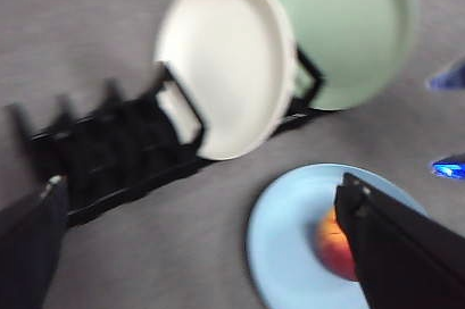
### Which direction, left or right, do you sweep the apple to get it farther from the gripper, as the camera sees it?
Right

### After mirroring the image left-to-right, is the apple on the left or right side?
Left

